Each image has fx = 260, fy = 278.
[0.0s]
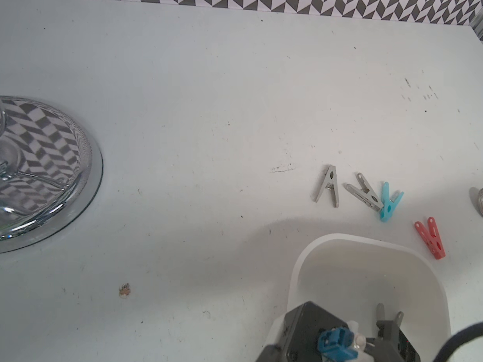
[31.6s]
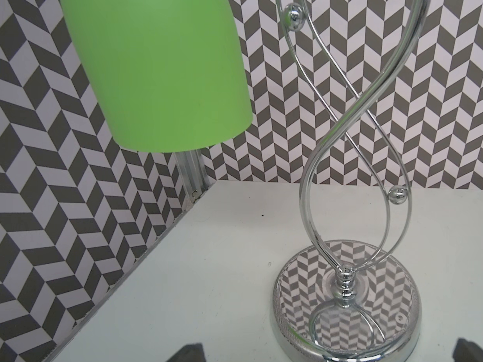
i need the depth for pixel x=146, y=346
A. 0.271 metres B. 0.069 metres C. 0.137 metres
A.
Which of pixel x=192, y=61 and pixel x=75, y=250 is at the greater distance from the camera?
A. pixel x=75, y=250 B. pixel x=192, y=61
A.
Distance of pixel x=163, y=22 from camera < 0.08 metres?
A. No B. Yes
A.
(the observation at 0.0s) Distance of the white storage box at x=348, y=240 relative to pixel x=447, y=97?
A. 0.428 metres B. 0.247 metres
A.
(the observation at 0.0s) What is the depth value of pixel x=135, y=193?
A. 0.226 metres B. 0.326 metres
B.
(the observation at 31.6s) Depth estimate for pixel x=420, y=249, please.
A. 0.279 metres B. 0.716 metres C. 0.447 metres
A.
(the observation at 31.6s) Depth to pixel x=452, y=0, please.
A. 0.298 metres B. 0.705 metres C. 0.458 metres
A.
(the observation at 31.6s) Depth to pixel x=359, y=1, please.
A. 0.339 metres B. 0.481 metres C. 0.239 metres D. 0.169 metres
A.
